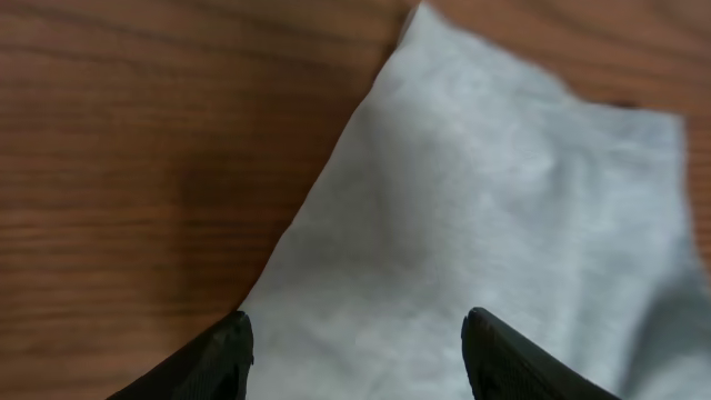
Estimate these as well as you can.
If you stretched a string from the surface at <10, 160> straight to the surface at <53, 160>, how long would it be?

12 mm

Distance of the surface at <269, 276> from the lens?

132 mm

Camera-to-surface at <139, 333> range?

121 mm

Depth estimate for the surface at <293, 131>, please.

141 mm

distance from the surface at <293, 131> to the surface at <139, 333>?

90 mm

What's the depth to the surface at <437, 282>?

146 mm

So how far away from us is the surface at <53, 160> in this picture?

122 mm

